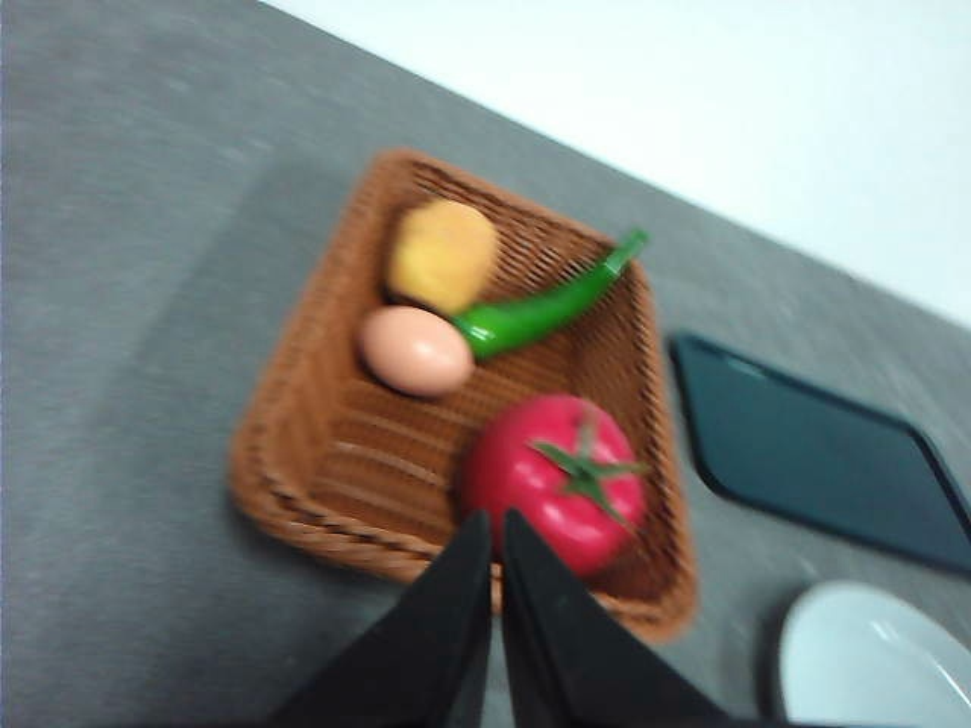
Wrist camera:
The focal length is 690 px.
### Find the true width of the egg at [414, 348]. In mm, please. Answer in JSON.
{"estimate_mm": 41}

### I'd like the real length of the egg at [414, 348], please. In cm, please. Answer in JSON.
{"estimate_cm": 6.0}

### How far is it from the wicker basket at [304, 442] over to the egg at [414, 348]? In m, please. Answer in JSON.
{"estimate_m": 0.075}

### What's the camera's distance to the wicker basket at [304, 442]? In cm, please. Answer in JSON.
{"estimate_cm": 29.8}

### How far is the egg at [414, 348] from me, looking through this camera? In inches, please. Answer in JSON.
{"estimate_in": 13.5}

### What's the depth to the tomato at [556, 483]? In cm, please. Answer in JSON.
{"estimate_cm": 28.4}

